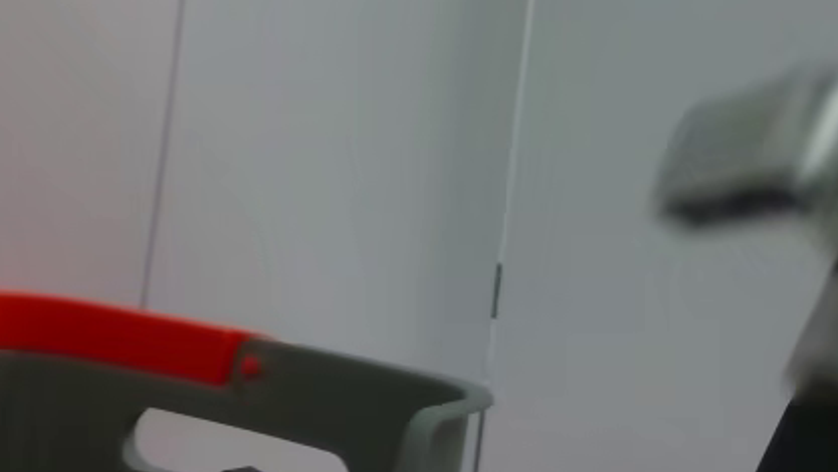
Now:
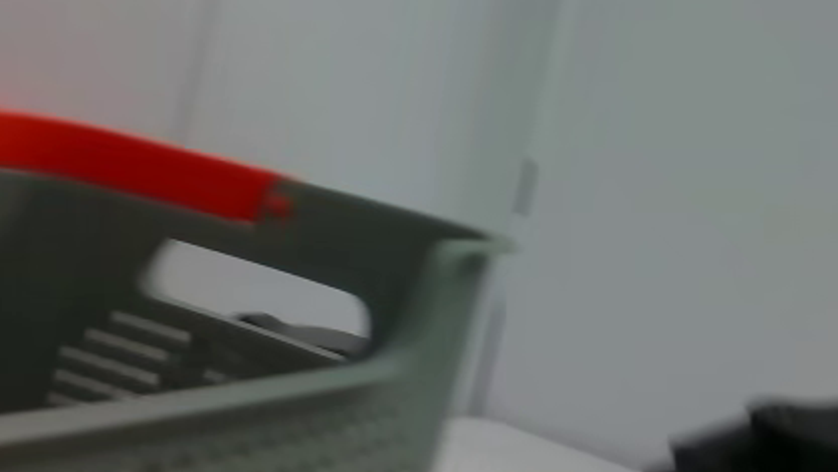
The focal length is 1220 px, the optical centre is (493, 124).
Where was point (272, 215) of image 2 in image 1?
[249, 377]
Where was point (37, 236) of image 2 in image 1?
[15, 416]
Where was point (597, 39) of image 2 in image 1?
[554, 136]
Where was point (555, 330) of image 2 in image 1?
[539, 430]
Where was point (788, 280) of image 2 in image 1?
[764, 361]
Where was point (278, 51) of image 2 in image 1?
[241, 192]
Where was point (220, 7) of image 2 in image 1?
[180, 158]
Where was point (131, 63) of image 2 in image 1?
[97, 226]
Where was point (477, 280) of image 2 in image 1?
[458, 440]
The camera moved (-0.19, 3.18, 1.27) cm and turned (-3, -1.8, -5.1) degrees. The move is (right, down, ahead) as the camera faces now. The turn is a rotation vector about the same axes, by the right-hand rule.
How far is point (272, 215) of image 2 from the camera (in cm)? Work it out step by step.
Match in image 1: (249, 377)
Lens distortion: small
Without the rotation = (249, 377) rotated by (3, 1.8, 5.1) degrees = (272, 289)
Parallax in y = 289 - 215 = 74 px
Pixels from centre = 289 - 124 = 165 px
Depth = (focal length · move down - pixels from centre · move ahead) / parallax = (1220 · 3.18 - 165 · 1.27) / 74 = (3879.6 - 209.55) / 74 = 3670.05 / 74 = 49.6 cm
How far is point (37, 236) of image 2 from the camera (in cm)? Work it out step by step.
Match in image 1: (15, 416)
Lens distortion: small
Without the rotation = (15, 416) rotated by (3, 1.8, 5.1) degrees = (43, 305)
Parallax in y = 305 - 236 = 69 px
Pixels from centre = 305 - 124 = 181 px
Depth = (focal length · move down - pixels from centre · move ahead) / parallax = (1220 · 3.18 - 181 · 1.27) / 69 = (3879.6 - 229.87) / 69 = 3649.73 / 69 = 52.9 cm
